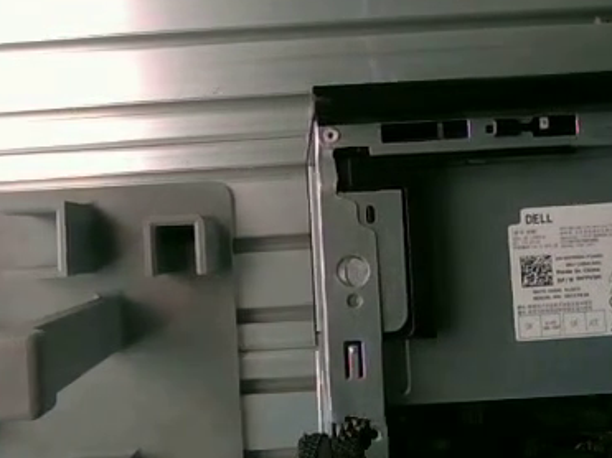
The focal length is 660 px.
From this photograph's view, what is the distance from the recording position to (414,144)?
0.659ft

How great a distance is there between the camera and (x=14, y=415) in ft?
0.729

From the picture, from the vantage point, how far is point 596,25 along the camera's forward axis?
0.369 meters

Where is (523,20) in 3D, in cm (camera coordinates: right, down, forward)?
(12.3, -11.8, 36.8)

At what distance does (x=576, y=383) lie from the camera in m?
0.212

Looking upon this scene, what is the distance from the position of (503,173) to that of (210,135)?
19.8 centimetres

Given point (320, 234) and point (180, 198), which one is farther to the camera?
point (180, 198)

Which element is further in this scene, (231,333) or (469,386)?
(231,333)

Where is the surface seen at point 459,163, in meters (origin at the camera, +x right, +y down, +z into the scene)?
(0.049, -0.021, 0.209)

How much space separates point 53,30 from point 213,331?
0.194m

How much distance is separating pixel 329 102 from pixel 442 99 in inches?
1.37

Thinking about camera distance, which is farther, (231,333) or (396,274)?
(231,333)

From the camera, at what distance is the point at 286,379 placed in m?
0.369

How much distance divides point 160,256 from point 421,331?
172mm

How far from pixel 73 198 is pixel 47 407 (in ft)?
0.531

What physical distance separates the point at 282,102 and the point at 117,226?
115mm

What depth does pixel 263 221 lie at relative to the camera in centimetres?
36.8

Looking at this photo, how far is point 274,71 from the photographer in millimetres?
367

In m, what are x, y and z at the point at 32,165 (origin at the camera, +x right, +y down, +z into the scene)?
(-0.156, -0.036, 0.366)

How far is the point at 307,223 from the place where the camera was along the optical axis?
0.367 meters

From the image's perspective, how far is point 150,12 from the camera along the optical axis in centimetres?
36.6
